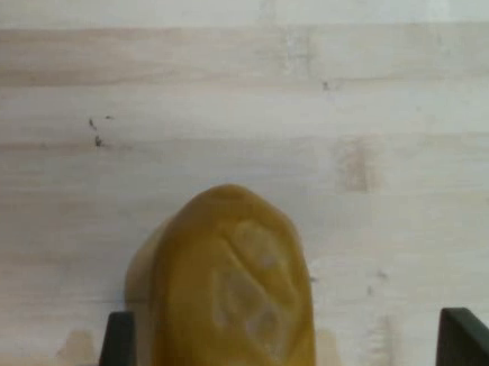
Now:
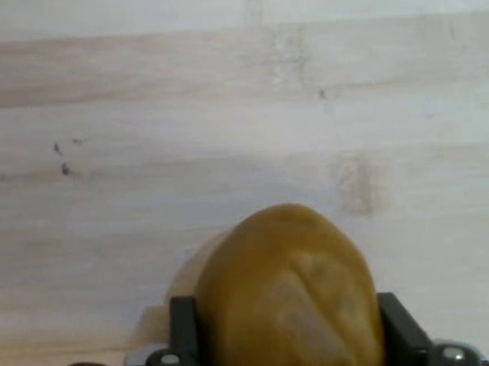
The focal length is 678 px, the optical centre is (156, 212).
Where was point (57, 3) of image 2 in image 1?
out of view
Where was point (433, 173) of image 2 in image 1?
[420, 158]
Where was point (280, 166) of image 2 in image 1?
[287, 147]
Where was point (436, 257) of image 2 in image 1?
[421, 231]
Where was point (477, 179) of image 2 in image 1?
[457, 165]
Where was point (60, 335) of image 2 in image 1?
[89, 286]
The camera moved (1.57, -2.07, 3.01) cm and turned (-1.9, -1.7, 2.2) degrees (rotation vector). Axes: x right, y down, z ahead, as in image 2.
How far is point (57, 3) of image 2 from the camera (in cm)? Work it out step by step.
Same point in image 1: out of view, so can't triangulate
Depth by eye ≈ 24.8 cm
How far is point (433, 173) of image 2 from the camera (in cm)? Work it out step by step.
Same point in image 1: (420, 158)
Lens distortion: small
Corrected for the turn = (420, 158) rotated by (1.9, 1.7, -2.2) degrees = (442, 124)
Parallax in y = 124 - 173 = -49 px
Pixels from centre = 124 - 212 = -88 px
Depth = (focal length × move down - pixels from centre × move ahead) / parallax = (678 × (-2.07) - (-88) × 3.01) / (-49) = (-1403.46 - (-264.88)) / (-49) = -1138.58 / (-49) = 23.2 cm
